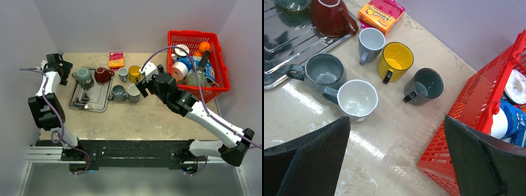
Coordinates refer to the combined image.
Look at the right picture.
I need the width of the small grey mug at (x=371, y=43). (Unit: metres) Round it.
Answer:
0.07 m
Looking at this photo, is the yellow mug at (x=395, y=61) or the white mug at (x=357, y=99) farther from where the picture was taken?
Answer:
the yellow mug
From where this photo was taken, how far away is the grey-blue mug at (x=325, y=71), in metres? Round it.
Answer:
0.43 m
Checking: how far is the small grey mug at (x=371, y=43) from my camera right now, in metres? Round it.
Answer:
0.44 m
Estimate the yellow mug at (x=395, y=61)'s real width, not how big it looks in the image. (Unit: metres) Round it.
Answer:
0.11 m
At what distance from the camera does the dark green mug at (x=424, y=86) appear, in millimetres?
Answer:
513 mm
